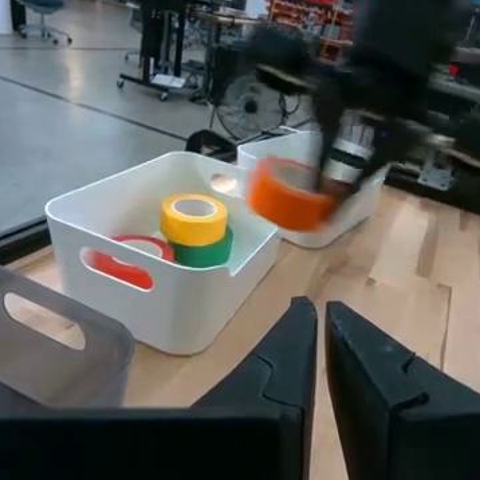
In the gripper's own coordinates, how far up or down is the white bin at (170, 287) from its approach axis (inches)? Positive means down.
2.7
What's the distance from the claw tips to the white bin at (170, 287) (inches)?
7.6
